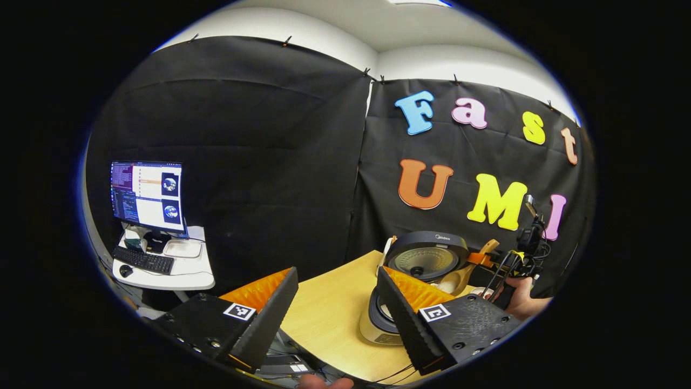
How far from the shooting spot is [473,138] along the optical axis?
2.280 feet

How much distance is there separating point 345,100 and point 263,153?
0.621 meters

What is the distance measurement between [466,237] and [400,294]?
902 mm

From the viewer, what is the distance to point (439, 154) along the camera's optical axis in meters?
0.834

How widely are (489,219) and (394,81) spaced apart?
118.3cm

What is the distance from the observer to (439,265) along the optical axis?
39.0cm

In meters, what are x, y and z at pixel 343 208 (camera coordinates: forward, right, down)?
(1.101, -0.011, 0.082)

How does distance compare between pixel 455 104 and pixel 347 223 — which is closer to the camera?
pixel 455 104

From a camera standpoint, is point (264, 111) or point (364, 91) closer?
point (264, 111)

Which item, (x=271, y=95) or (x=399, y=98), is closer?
(x=271, y=95)

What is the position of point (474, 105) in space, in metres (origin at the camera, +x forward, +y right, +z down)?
(0.648, 0.755, -0.605)

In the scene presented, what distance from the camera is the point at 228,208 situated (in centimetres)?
65.8

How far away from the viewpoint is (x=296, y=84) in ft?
2.243

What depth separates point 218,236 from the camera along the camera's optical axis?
640mm

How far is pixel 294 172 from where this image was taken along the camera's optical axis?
838mm

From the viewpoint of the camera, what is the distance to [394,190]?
3.262 ft

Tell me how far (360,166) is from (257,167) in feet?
2.119
